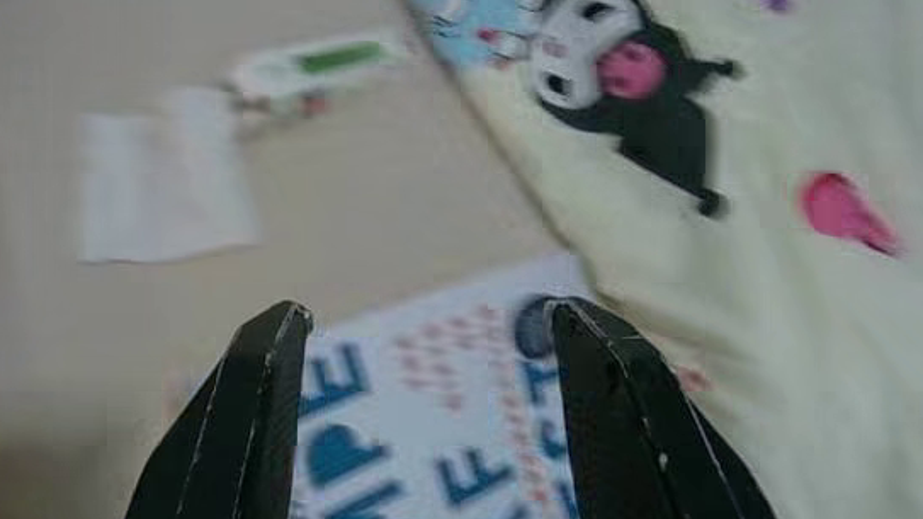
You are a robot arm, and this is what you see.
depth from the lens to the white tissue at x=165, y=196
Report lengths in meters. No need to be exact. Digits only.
0.37
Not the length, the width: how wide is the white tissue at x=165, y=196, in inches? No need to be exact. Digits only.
3
